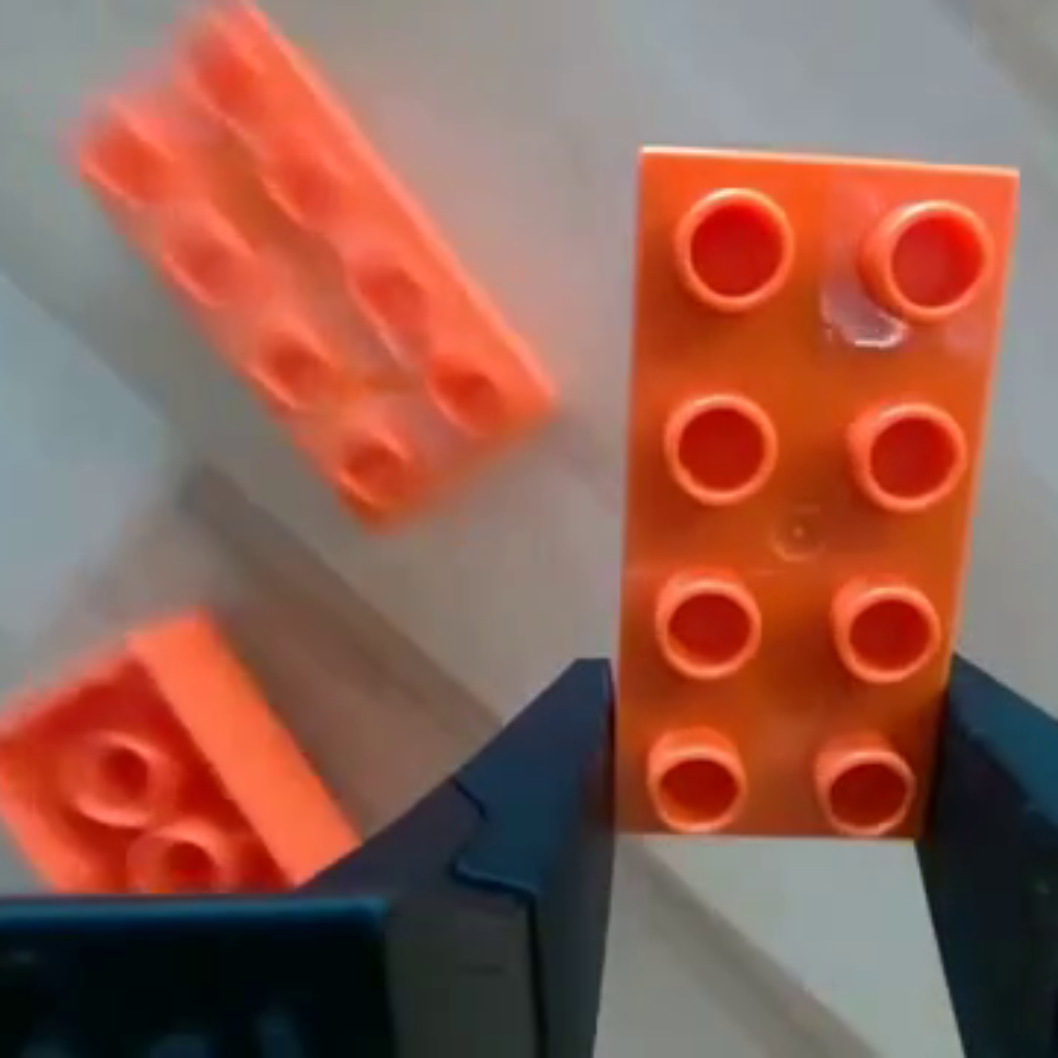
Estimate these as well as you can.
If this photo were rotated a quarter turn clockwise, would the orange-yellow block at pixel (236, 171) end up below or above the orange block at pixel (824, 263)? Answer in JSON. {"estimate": "above"}
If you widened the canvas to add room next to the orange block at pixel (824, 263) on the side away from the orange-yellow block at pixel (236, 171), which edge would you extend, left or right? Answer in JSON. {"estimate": "right"}
